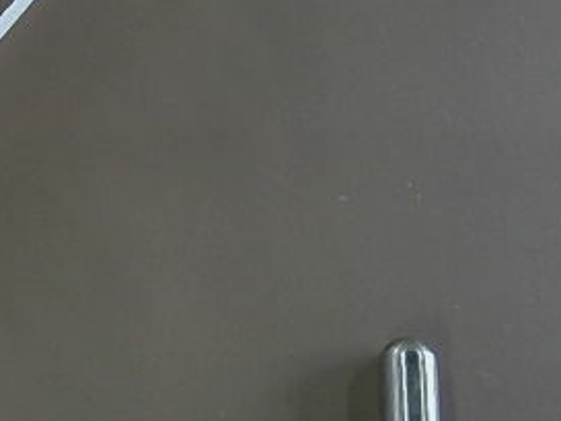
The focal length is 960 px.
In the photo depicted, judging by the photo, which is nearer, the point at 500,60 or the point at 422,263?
the point at 422,263

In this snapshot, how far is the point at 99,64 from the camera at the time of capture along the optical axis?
0.436 m

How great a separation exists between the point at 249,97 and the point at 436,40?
0.309 feet

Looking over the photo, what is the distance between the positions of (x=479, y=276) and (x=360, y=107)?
9.4 centimetres

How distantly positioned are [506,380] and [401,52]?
159mm

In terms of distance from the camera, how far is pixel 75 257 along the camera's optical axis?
16.30 inches

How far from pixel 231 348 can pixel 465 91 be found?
164mm

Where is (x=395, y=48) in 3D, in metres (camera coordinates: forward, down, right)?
(0.462, -0.076, 0.053)

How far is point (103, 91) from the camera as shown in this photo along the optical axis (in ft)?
1.423

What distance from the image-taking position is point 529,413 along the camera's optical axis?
433 mm

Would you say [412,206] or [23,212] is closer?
[23,212]

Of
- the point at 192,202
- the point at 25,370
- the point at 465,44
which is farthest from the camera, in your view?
the point at 465,44

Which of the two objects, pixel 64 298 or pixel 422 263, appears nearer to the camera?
pixel 64 298

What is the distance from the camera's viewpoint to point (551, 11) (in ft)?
1.574

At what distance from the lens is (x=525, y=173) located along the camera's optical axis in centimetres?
45.9

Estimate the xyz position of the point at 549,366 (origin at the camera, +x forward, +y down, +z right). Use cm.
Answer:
(43.9, 7.0, 12.0)

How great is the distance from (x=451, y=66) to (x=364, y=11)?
0.158 ft

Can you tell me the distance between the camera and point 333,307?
42.9 centimetres

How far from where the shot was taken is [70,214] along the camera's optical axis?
0.418 metres

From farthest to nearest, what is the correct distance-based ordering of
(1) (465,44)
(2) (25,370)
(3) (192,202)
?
(1) (465,44)
(3) (192,202)
(2) (25,370)

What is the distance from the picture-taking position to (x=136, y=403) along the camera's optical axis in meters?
0.404

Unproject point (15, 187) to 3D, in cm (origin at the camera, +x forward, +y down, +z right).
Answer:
(41.7, -1.0, -11.8)

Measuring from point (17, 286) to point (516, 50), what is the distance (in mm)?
258
